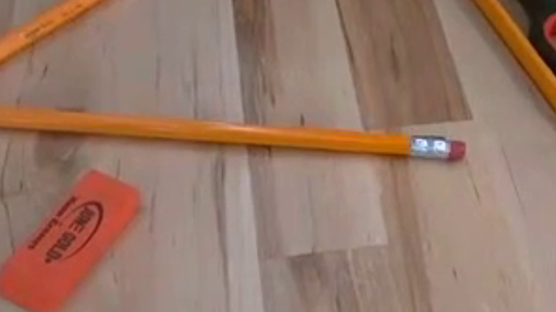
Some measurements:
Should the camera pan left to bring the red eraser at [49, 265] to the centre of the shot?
yes

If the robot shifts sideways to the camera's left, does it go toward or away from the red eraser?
toward

